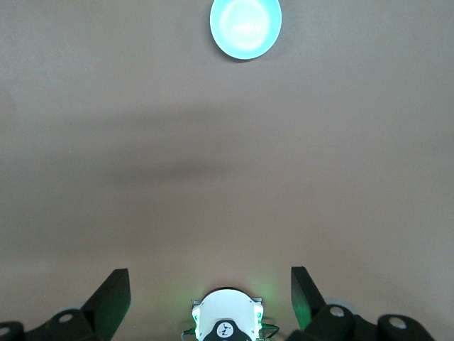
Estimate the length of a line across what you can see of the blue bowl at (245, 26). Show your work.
Physical size ≈ 12.2 cm
Opposite edges: (211, 29), (279, 29)
Size in pixels = 279 - 211 = 68 px
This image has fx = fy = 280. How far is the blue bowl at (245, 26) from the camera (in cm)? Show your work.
Distance = focal length · physical size / size in pixels = 280 · 12.2 / 68 = 50.2 cm
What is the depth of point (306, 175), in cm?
59.3
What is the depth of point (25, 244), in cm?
66.3
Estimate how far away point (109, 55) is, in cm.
51.4
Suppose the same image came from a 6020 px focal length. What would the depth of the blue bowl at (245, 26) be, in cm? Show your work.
Distance = focal length · physical size / size in pixels = 6020 · 12.2 / 68 = 1080.1 cm
